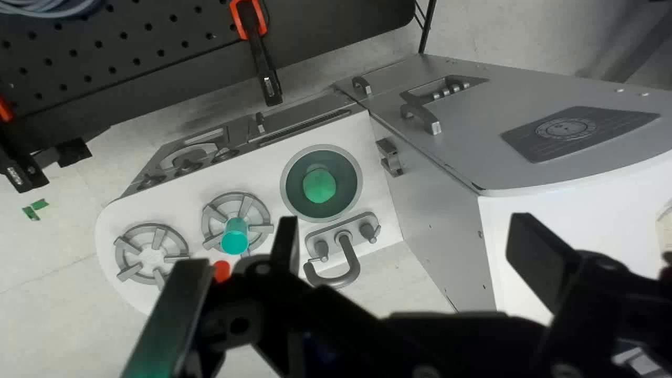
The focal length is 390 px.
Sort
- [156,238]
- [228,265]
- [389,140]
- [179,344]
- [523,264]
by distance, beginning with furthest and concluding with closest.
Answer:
1. [228,265]
2. [156,238]
3. [389,140]
4. [523,264]
5. [179,344]

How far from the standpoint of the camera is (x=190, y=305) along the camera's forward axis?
0.321 ft

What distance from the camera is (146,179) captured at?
29.08 inches

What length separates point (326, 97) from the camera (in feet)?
3.017

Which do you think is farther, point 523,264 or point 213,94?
point 213,94

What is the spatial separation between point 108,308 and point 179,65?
1.157m

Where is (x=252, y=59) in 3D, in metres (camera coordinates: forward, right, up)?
(0.408, -0.089, 0.139)

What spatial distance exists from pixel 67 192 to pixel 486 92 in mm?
1118

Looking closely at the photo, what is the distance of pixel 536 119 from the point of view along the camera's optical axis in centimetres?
46.5

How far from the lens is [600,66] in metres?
1.242

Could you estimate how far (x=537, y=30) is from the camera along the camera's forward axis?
1.151 meters

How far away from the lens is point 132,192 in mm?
700

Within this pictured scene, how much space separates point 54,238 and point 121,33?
1.014m

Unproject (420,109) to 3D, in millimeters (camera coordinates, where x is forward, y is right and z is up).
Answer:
(559, 121, 118)

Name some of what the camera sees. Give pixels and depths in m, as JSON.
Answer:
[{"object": "toy stove", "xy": [158, 238], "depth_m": 0.713}, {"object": "green ball-like toy", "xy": [318, 186], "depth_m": 0.754}, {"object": "white toy fridge", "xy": [468, 145], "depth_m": 0.459}, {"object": "turquoise cup", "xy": [234, 238], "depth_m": 0.668}, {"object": "toy sink", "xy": [345, 200], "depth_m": 0.767}, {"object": "curved faucet", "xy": [351, 255], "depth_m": 0.704}]

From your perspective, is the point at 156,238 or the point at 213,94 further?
the point at 213,94

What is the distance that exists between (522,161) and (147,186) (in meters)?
0.622

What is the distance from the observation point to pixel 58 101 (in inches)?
15.57
